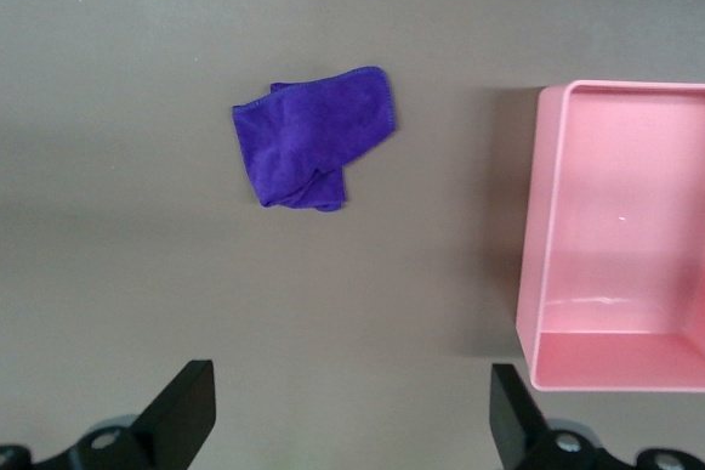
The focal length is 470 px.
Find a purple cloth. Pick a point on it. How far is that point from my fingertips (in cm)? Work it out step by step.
Where the fingertips would meet: at (358, 373), depth ≈ 16.4 cm
Purple cloth: at (306, 130), depth ≈ 49.7 cm
Ahead = object depth - fingertip depth = 49.7 - 16.4 = 33.3 cm
Right of the fingertips ≈ -7.7 cm
Down from the fingertips ≈ -13.6 cm
Straight-line distance = √(ahead² + right² + down²) = √(33.3² + (-7.7)² + (-13.6)²) = 36.8 cm
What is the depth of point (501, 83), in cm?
50.8
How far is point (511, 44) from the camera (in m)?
0.497
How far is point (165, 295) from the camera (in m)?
0.576
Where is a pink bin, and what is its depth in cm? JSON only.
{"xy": [648, 273], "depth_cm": 56.9}
